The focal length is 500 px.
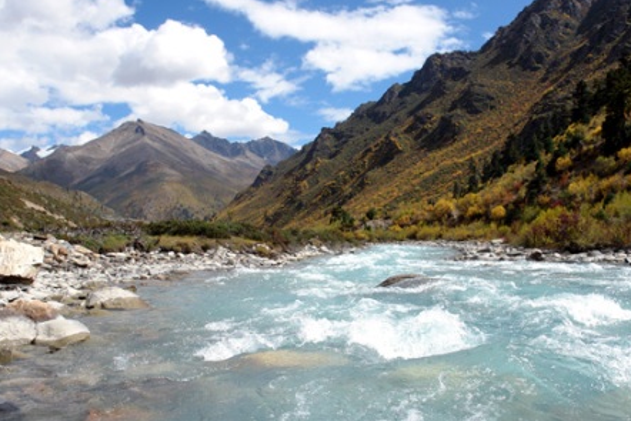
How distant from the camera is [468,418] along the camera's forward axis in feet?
19.1

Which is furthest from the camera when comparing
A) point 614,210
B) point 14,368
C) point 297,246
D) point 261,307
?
point 297,246

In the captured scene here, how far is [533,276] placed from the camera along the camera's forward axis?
17.4m

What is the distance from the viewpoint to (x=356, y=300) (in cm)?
1435

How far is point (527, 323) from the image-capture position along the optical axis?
10175 mm

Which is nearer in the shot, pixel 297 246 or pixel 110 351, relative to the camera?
pixel 110 351

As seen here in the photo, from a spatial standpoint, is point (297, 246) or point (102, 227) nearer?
point (297, 246)

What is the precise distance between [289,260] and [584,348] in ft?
78.7

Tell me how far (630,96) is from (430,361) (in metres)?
36.2

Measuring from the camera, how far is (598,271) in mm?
17269

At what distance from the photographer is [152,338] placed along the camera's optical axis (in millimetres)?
10853

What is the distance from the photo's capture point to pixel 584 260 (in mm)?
21049

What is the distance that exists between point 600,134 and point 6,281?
40998 mm

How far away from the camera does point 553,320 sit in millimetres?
10161

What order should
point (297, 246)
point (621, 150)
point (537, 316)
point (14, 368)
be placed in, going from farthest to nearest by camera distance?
point (297, 246) > point (621, 150) > point (537, 316) > point (14, 368)

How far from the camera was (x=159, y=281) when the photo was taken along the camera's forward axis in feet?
66.7

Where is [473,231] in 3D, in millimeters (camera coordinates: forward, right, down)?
(42920, 14059, 1913)

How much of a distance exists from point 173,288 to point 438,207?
4211 centimetres

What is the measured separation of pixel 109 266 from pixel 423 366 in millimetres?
19852

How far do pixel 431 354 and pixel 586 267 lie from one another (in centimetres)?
1335

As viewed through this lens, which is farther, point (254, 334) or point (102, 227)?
point (102, 227)

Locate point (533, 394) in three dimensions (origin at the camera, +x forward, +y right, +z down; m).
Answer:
(6.40, 2.99, 2.53)

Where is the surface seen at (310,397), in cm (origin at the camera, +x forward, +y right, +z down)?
(694, -7, 268)
